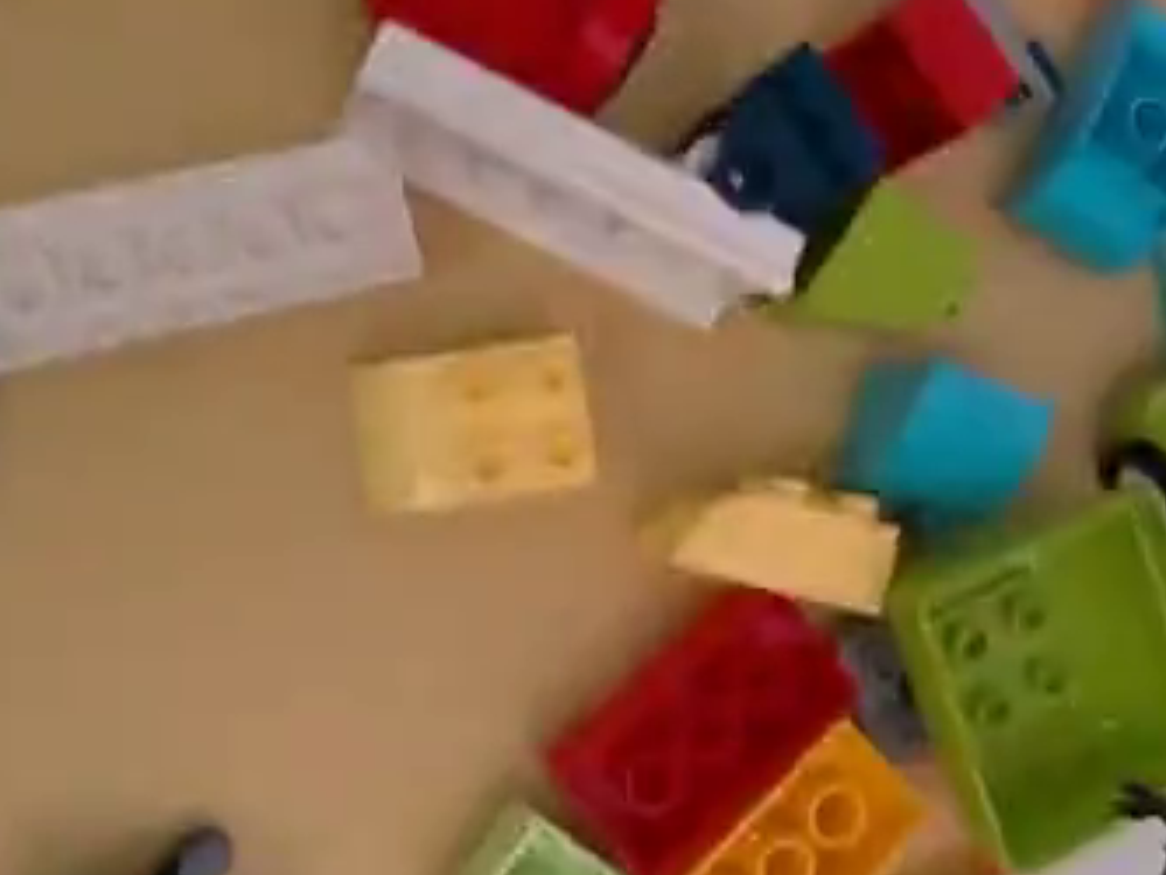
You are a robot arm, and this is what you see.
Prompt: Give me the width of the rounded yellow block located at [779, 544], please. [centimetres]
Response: approx. 2.3 cm

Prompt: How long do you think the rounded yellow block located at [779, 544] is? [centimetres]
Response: approx. 4.7 cm

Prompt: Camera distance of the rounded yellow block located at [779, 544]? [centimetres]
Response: approx. 28.7 cm

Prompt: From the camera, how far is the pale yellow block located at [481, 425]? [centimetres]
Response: approx. 28.7 cm

